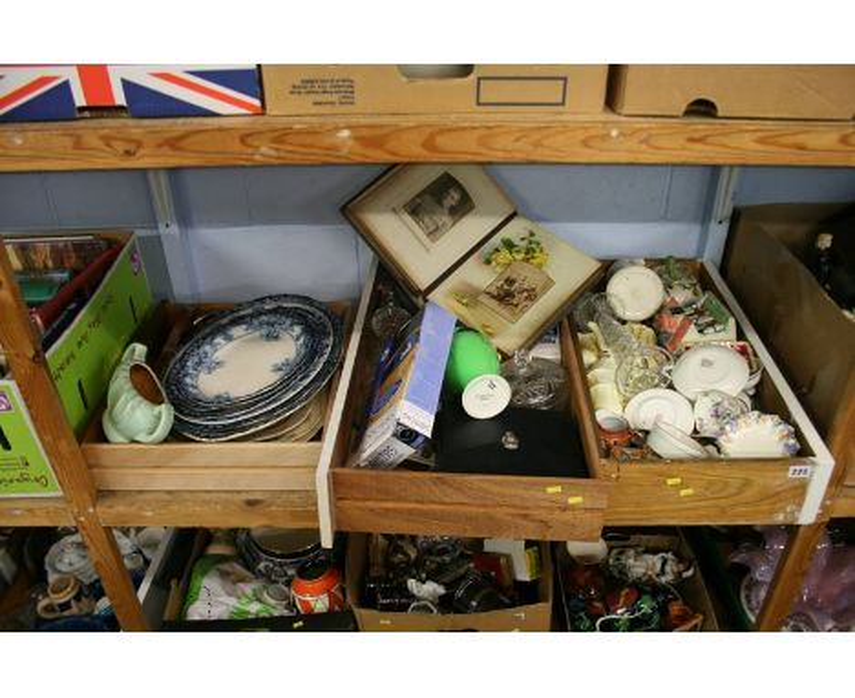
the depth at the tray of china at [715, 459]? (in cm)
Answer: 148 cm
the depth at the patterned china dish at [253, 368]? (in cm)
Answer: 164 cm
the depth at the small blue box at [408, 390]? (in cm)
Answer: 146 cm
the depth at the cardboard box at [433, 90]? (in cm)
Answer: 132 cm
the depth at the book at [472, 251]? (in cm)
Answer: 172 cm
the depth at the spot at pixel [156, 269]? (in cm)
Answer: 184 cm
